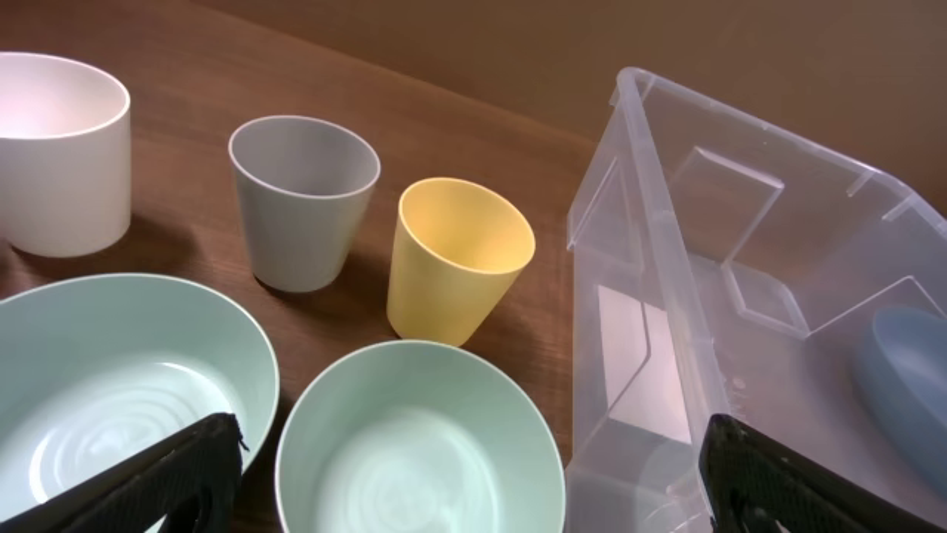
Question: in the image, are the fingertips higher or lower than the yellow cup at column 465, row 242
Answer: lower

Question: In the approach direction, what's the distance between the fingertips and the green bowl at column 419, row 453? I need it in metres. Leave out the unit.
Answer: 0.105

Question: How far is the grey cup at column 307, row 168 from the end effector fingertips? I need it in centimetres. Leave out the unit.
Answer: 24.2

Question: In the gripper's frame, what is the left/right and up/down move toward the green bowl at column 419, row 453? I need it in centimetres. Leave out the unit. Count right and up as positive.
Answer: [-2.7, -11.9]

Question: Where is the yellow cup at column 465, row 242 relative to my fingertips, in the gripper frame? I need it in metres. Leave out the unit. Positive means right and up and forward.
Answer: [-0.006, -0.046, 0.206]

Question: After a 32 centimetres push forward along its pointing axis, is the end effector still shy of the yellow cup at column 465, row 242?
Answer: no

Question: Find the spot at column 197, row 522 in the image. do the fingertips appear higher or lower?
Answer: higher

